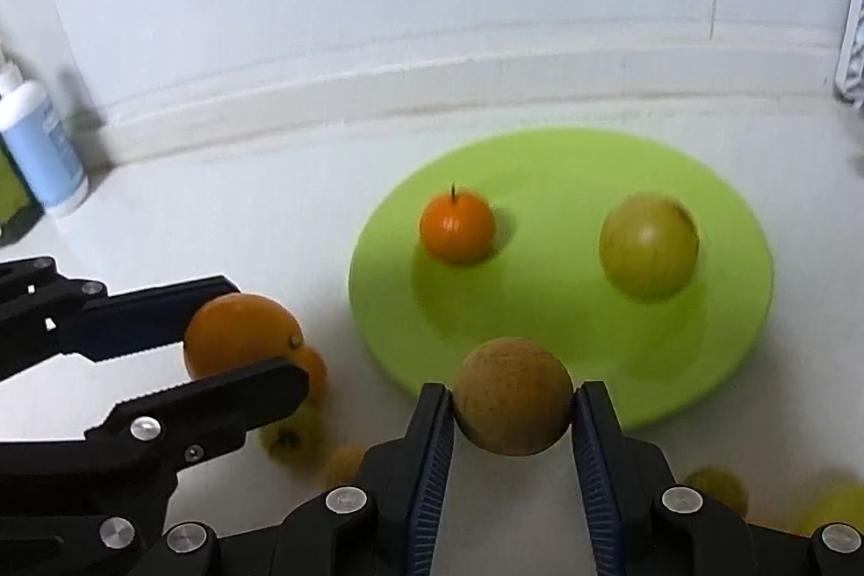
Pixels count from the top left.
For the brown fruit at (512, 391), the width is 25 millimeters.
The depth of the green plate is 334 millimeters.
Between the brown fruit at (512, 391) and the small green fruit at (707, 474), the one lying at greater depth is the small green fruit.
